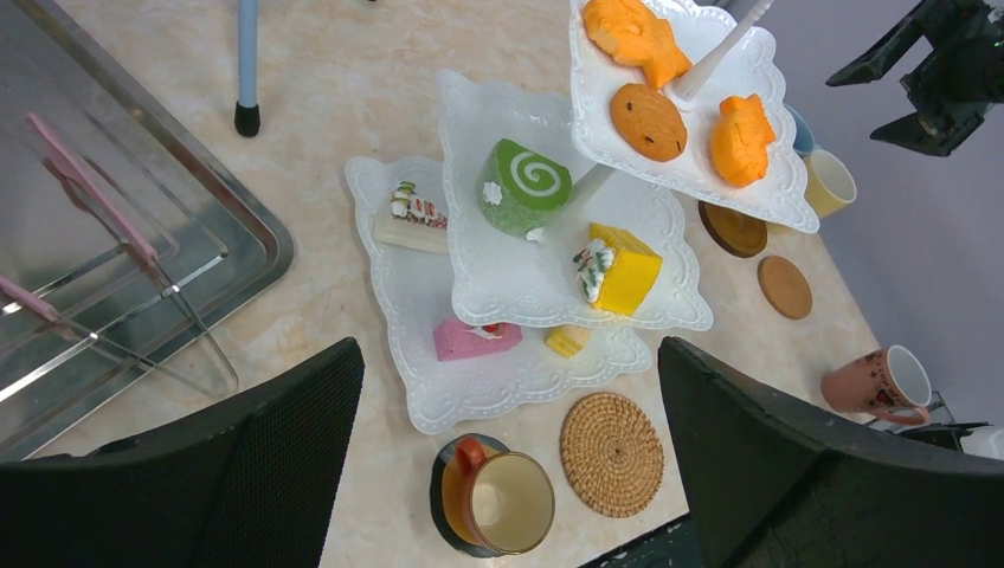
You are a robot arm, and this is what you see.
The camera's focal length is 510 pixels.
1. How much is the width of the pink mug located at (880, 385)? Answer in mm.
About 73 mm
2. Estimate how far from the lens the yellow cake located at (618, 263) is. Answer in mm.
About 316 mm
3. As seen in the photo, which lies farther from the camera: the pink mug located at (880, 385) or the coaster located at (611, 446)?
The pink mug
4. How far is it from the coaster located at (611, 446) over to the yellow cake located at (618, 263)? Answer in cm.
About 21.3 cm
